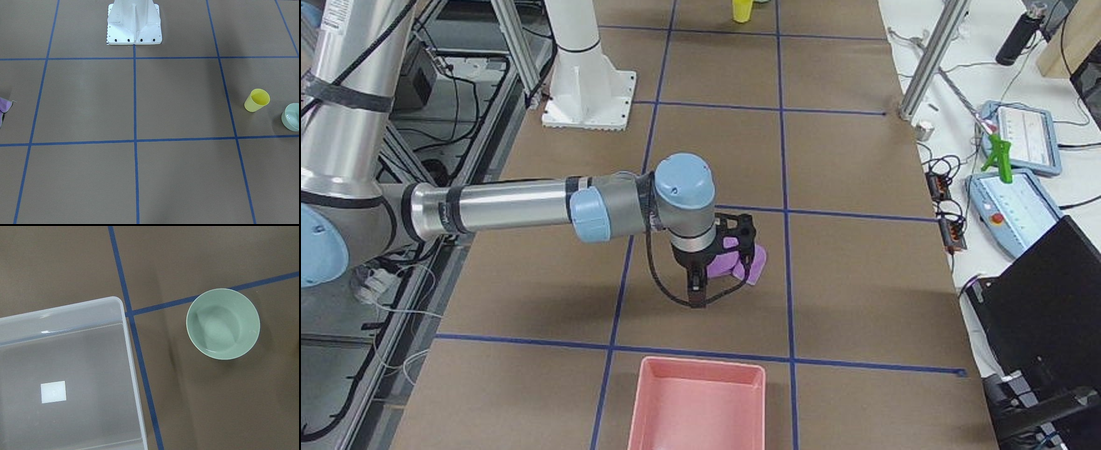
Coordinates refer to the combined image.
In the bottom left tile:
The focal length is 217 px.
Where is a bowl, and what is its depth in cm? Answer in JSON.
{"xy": [223, 324], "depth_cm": 40.3}
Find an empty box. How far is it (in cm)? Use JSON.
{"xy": [123, 319], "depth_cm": 31.4}
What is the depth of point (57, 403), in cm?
39.1
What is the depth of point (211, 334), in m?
0.400
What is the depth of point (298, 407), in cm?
37.9
